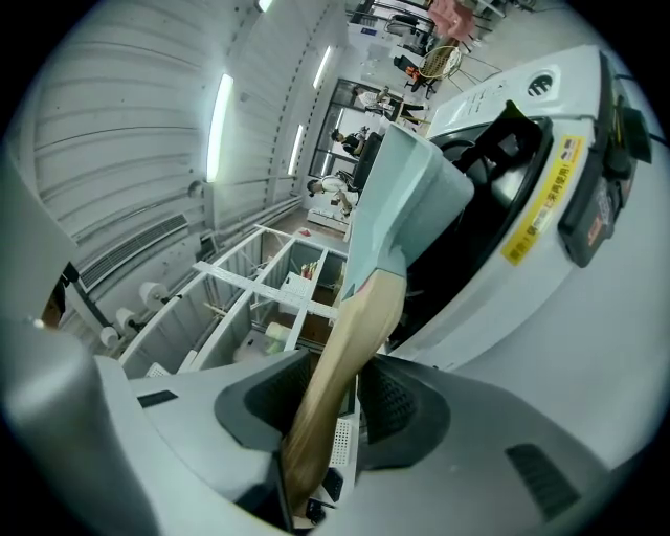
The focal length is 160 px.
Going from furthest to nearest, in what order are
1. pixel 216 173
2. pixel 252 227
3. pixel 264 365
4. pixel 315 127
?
pixel 315 127 → pixel 252 227 → pixel 216 173 → pixel 264 365

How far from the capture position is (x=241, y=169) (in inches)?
86.79

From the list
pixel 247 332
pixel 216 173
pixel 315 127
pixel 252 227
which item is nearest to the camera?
pixel 247 332

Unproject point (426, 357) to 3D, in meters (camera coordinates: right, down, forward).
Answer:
(0.065, 0.062, 0.097)

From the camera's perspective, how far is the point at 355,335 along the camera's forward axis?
3.09 inches

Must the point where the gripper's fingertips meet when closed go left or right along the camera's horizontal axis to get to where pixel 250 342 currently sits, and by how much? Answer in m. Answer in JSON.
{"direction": "left", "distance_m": 0.478}

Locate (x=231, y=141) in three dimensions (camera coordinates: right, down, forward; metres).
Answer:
(-1.545, -1.929, 1.704)

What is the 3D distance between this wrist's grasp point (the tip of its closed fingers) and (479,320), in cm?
9.9

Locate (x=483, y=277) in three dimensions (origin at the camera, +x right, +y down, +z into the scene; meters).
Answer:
(0.085, 0.004, 0.072)

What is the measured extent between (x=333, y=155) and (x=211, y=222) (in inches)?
139.77

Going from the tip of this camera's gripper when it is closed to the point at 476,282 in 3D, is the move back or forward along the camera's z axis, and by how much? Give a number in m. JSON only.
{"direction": "back", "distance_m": 0.031}

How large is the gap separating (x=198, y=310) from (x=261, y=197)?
2999 millimetres

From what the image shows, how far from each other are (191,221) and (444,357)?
2679 millimetres

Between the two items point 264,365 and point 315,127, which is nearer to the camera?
point 264,365

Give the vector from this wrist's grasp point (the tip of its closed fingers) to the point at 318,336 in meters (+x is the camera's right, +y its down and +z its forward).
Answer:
(-0.167, 0.617, 1.442)

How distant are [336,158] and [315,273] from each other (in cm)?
391.1

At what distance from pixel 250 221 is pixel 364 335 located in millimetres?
3122

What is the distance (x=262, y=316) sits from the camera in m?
1.37

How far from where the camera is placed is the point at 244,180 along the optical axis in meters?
2.43

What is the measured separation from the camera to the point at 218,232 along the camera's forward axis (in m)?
1.90

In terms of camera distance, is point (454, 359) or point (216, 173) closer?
point (454, 359)

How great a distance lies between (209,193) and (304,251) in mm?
1541

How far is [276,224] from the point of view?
3.36 metres

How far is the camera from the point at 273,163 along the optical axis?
9.747ft

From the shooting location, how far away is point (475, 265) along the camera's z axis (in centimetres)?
8.1

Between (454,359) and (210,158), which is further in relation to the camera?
(210,158)

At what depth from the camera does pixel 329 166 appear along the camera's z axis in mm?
3911
